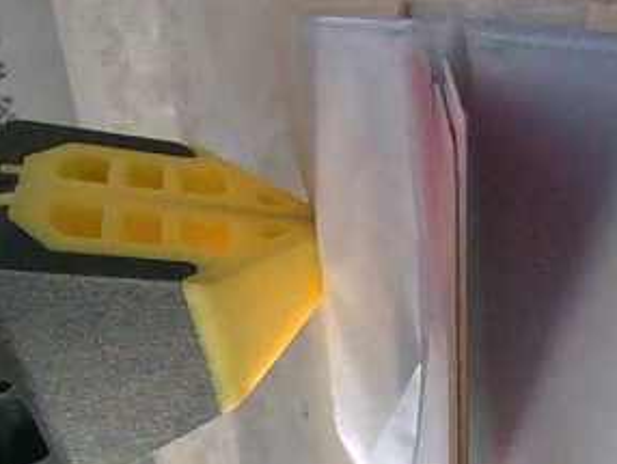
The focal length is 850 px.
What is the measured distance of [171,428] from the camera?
0.578ft

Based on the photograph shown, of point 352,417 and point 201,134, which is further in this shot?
point 201,134

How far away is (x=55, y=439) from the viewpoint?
17.4cm

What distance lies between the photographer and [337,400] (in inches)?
7.33

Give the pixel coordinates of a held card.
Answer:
(451, 296)

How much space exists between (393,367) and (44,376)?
64 mm

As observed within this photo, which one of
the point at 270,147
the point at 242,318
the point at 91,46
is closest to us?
the point at 242,318

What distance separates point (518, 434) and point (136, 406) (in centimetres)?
7.7

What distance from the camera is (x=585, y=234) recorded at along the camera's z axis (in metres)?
0.104

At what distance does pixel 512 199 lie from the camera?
0.117m

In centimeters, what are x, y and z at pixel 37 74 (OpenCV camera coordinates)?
(-19.9, -11.8, 66.7)

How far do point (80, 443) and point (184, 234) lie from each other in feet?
0.148

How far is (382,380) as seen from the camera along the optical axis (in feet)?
0.516

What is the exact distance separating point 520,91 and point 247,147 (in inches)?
5.61

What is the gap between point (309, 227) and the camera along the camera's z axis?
0.182 metres

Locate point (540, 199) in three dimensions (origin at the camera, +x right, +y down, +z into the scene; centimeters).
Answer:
(3.1, -0.4, 11.1)

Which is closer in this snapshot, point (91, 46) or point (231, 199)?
point (231, 199)

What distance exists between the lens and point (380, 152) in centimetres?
14.3
